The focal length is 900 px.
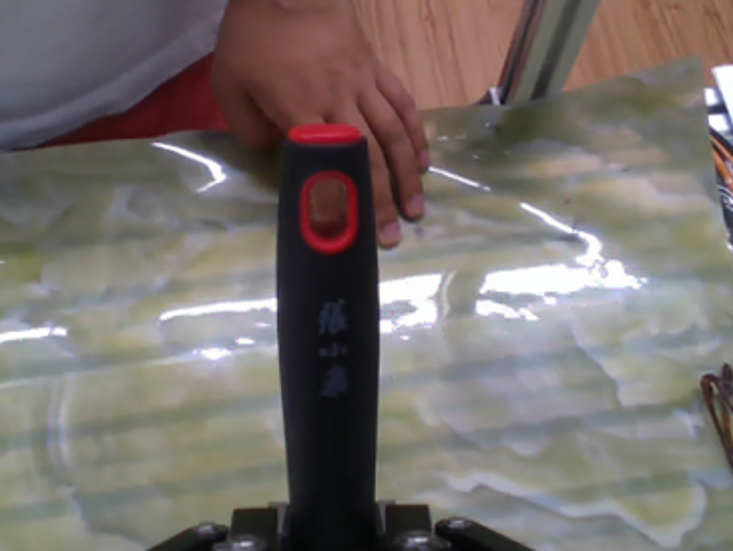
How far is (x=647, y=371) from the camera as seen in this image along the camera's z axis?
0.536 meters

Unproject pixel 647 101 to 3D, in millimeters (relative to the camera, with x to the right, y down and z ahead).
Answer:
(170, -105, 553)

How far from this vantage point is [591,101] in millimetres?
556

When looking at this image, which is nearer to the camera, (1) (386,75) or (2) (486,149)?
(1) (386,75)

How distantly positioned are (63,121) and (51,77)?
0.114 feet

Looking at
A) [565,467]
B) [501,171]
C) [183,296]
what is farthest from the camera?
[501,171]

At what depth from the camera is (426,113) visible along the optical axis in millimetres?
591

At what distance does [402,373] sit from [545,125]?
18.2 cm

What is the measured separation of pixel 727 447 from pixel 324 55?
31.8 centimetres

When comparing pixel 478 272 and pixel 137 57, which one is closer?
pixel 478 272

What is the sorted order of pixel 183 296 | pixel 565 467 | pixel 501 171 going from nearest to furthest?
pixel 565 467 → pixel 183 296 → pixel 501 171

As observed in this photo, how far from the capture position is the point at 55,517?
0.482 meters

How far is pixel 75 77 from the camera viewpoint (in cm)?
57.1

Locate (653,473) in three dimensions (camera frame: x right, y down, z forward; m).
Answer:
(0.159, 0.110, 0.510)

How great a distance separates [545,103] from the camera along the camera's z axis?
559 mm

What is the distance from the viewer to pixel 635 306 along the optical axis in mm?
554

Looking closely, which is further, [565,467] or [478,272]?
[478,272]

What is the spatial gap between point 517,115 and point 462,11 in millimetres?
1338

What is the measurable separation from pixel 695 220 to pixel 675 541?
202 millimetres

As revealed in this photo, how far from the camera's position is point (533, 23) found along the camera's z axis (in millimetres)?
504

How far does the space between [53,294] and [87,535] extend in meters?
0.144

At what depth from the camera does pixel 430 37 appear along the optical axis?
1798 millimetres

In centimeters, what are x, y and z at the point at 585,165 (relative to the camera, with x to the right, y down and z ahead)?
(14.1, -7.1, 58.8)
